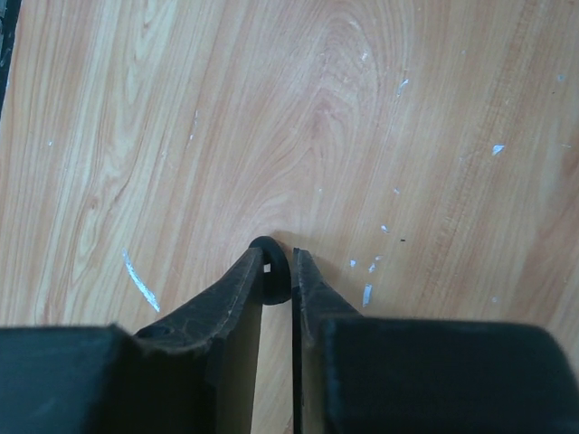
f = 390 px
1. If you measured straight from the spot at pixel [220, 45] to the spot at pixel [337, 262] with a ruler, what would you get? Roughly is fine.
10 cm
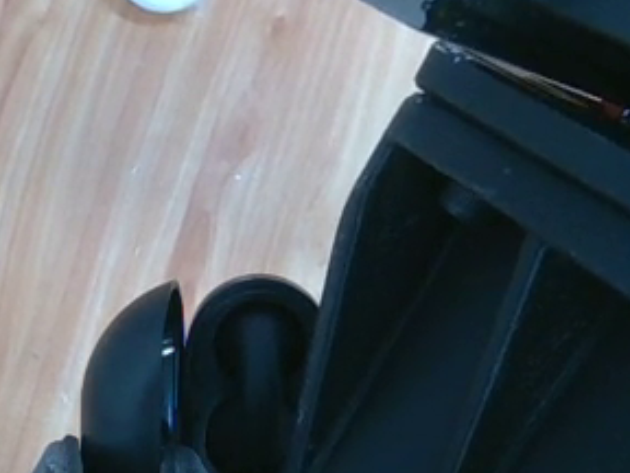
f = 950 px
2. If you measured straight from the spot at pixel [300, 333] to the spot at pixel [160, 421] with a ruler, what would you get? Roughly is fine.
3 cm
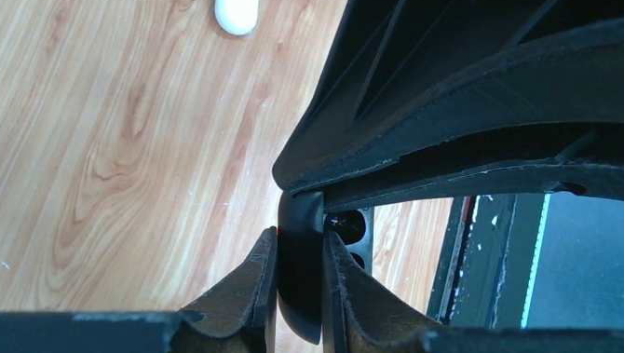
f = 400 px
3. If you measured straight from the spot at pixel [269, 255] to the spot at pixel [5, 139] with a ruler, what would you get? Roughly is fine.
30 cm
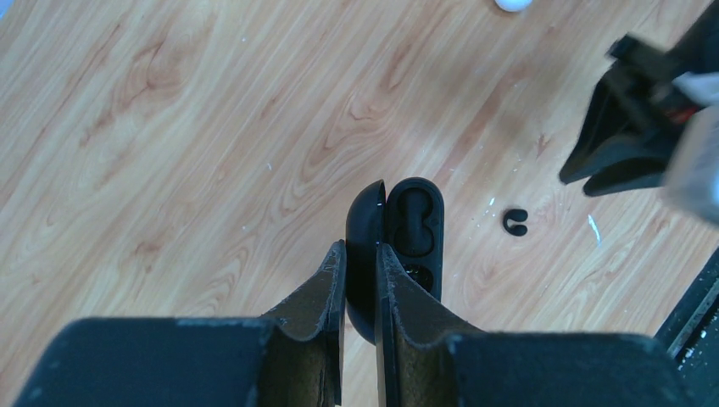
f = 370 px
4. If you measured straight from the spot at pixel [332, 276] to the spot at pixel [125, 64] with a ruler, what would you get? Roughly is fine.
37 cm
